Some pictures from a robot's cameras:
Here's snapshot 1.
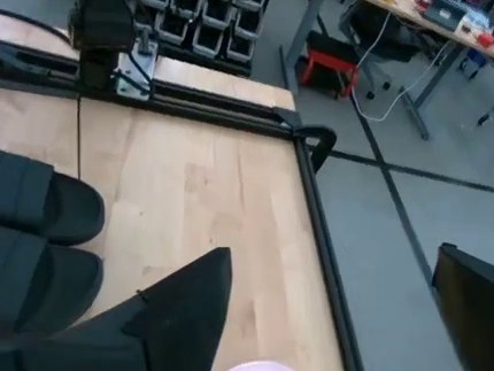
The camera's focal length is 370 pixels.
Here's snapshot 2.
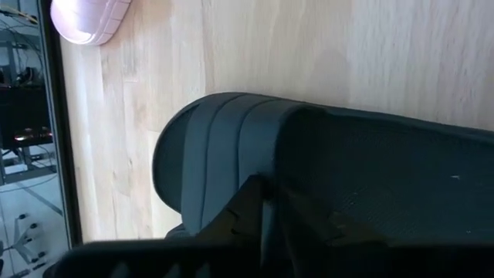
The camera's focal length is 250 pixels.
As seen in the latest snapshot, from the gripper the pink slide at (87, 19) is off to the left.
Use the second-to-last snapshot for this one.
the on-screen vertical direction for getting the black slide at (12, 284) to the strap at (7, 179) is up
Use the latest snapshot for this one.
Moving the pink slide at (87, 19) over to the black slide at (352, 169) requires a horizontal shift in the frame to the right.
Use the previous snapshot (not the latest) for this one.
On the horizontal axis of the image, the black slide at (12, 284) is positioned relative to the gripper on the left.
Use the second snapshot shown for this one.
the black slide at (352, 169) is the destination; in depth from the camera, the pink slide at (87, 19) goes closer
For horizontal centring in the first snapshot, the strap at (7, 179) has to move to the right.
